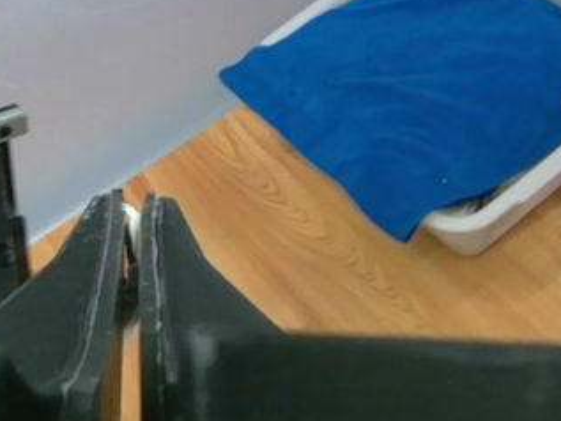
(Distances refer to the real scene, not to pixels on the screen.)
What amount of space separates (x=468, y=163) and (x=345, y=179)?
10.4 cm

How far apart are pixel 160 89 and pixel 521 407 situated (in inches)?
37.22

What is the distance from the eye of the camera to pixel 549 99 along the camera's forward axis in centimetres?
72.3

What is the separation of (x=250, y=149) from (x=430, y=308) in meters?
0.299

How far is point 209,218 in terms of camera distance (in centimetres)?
87.9

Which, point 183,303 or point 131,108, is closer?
point 183,303

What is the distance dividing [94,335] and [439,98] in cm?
68.1

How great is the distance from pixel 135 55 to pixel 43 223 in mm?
257

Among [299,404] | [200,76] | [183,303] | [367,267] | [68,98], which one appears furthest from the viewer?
[200,76]

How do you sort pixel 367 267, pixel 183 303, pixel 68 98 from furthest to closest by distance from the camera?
pixel 68 98, pixel 367 267, pixel 183 303

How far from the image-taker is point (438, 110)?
0.725 metres

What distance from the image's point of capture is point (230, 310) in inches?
3.58

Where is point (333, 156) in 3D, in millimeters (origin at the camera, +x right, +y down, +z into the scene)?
(46, -51, 728)

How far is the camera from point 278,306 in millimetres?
781

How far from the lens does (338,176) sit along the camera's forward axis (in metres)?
0.715

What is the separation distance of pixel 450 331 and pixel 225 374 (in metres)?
0.712

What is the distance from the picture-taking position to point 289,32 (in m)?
0.861

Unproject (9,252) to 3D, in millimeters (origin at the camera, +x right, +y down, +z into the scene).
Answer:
(-99, 16, 269)

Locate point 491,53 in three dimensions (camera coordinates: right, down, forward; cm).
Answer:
(19.3, -14.9, 75.2)

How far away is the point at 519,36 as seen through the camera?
760 millimetres

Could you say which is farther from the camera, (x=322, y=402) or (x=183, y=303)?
(x=183, y=303)

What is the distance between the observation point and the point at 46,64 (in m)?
0.849

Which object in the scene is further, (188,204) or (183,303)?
(188,204)
